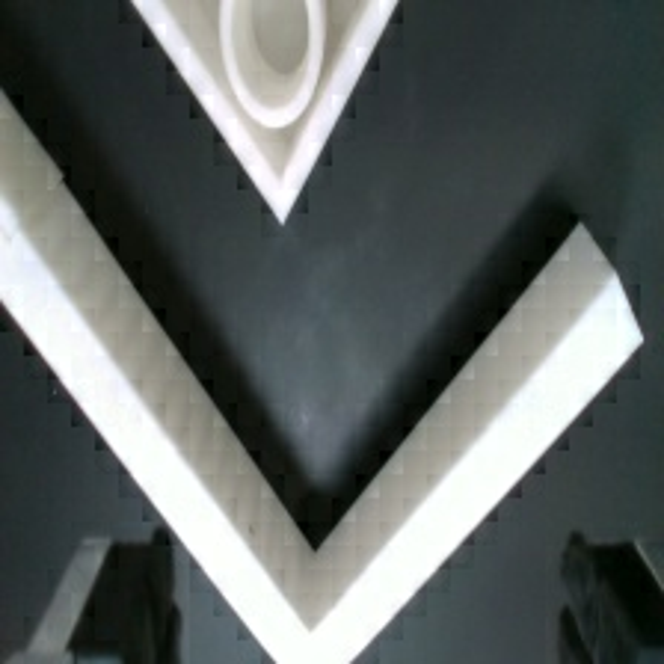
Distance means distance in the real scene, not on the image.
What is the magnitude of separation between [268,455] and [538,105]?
0.145 metres

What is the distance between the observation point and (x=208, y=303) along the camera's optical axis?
206mm

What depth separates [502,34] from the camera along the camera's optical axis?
6.86 inches

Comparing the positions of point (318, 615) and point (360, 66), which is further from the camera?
point (318, 615)

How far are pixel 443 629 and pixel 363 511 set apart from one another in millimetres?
70

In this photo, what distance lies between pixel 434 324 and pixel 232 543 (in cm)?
10.2

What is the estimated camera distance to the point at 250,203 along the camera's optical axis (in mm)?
194

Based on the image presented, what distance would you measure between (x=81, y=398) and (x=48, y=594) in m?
0.109

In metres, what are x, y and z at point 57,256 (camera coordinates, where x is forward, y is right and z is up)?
(0.178, -0.106, 0.015)

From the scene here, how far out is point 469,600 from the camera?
244mm

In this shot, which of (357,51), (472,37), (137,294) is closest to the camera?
(357,51)

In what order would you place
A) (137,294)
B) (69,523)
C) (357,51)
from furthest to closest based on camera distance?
(69,523) → (137,294) → (357,51)

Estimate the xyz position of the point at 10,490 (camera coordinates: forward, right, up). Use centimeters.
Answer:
(23.5, -16.4, -4.6)

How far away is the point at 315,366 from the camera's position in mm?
212

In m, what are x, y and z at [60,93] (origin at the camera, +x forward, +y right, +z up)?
(0.185, -0.109, 0.052)

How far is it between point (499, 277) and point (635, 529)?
0.107 m

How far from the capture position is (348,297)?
0.667 ft

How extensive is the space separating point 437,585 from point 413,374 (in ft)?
0.236

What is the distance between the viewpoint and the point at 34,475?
23.2 cm

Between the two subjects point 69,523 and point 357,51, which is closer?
point 357,51

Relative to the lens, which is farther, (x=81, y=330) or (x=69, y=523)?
(x=69, y=523)

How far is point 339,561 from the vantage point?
0.217 m

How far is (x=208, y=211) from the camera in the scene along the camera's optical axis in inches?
7.70
